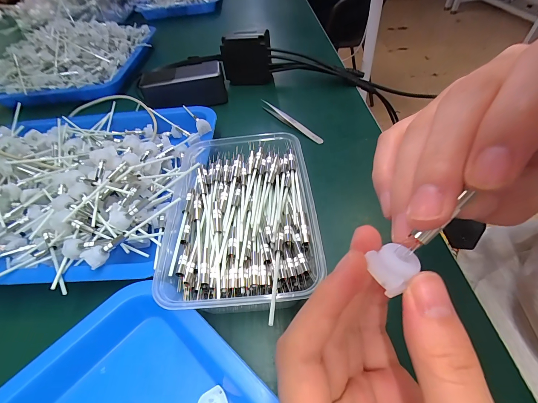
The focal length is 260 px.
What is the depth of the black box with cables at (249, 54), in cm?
44.6
